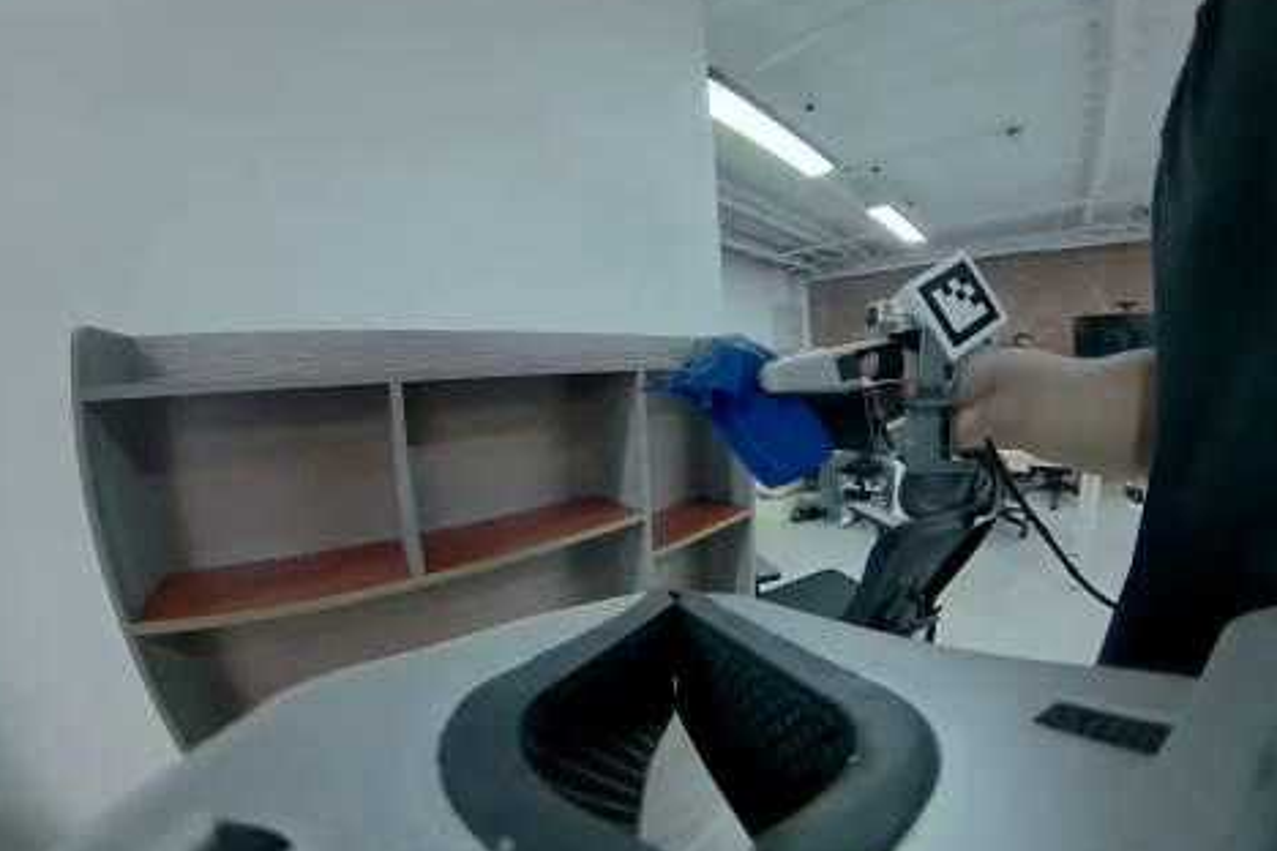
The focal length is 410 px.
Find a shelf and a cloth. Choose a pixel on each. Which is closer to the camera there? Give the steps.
Shelf: pixel (397, 475), depth ≈ 37.0 cm
Cloth: pixel (751, 407), depth ≈ 31.5 cm
Compare the depths: 31.5 < 37.0
Closer to the camera: cloth
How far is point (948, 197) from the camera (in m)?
3.420
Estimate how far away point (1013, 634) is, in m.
1.418
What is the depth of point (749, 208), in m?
3.623
